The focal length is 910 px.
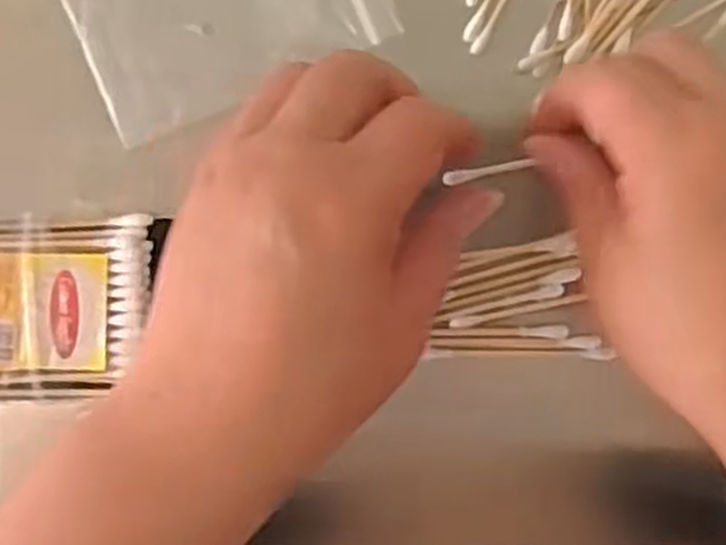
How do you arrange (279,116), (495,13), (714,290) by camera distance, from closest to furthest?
(714,290) → (279,116) → (495,13)

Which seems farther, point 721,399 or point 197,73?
point 197,73

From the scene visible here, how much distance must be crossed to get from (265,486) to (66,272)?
12.1cm

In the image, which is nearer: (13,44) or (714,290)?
(714,290)

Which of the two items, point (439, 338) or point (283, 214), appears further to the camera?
point (439, 338)

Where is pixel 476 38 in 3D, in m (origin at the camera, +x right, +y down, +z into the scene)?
(0.039, -0.081, 0.306)

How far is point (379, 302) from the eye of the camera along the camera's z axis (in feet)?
0.826

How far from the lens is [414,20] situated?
0.306 meters

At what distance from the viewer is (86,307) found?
1.049 feet

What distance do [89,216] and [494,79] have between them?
0.481 ft

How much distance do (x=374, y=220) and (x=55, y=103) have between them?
0.460 ft

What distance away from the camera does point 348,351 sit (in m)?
0.248

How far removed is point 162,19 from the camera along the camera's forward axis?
31.6 cm

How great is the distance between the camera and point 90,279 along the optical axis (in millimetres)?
319

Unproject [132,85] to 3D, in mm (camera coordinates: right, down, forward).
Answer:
(-79, -65, 320)

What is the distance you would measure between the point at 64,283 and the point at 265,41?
0.106m

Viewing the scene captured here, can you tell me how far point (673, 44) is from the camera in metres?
0.251

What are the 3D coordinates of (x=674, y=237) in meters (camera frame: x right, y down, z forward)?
(0.081, -0.009, 0.229)

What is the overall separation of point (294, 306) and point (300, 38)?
115mm

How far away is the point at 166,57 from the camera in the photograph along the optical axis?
0.318 m

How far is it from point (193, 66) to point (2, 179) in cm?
7.5

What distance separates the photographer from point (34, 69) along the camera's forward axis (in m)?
0.320

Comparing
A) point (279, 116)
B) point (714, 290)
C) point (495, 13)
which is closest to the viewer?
point (714, 290)
